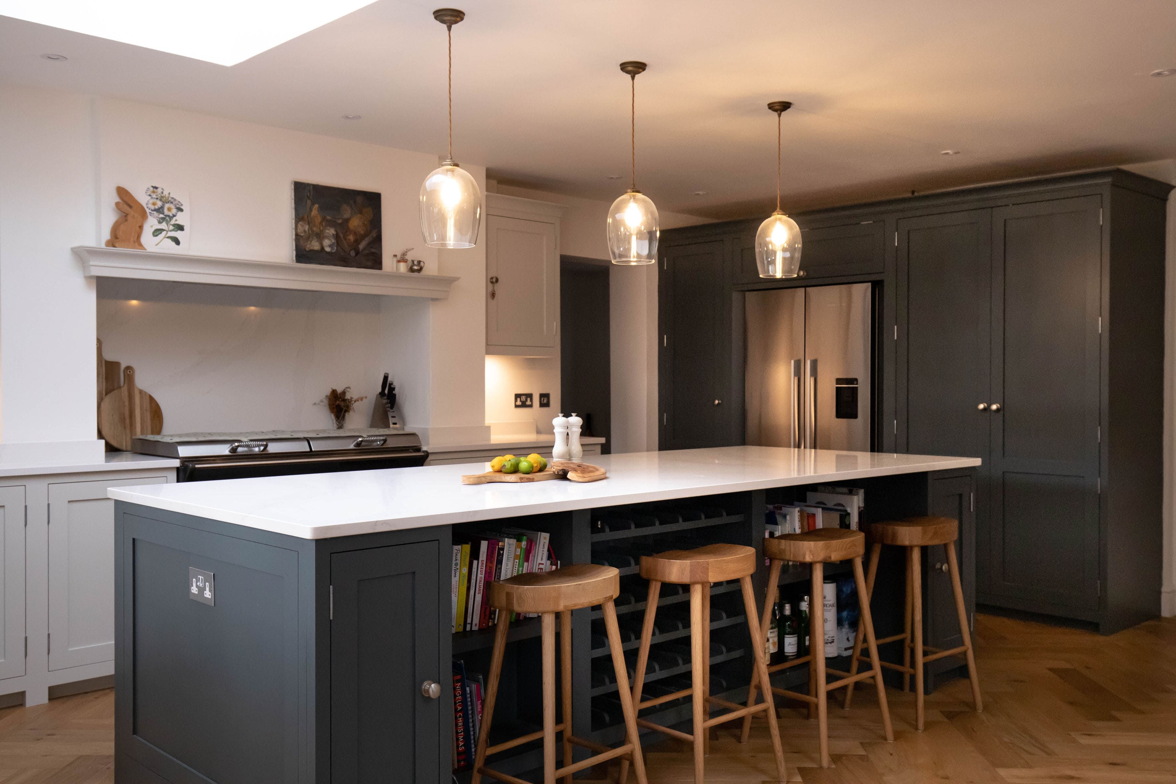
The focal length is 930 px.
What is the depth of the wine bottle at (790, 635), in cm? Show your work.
Endpoints: (788, 601), (788, 660)
True span ~ 21.9 cm
Apparent span = 660 - 601 = 59 px
Distance from the camera = focal length * true span / apparent span = 930 * 21.9 / 59 = 345.2 cm
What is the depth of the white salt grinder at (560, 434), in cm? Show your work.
Endpoints: (560, 413), (560, 460)
True span ~ 16.7 cm
Apparent span = 460 - 413 = 47 px
Distance from the camera = focal length * true span / apparent span = 930 * 16.7 / 47 = 330.4 cm
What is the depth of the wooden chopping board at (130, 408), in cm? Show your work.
Endpoints: (123, 370), (162, 427)
True span ~ 31.8 cm
Apparent span = sqrt((162 - 123)**2 + (427 - 370)**2) = 69 px
Distance from the camera = focal length * true span / apparent span = 930 * 31.8 / 69 = 428.6 cm
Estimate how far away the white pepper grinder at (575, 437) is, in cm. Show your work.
Endpoints: (575, 413), (575, 461)
True span ~ 17.6 cm
Apparent span = 461 - 413 = 48 px
Distance from the camera = focal length * true span / apparent span = 930 * 17.6 / 48 = 341.0 cm
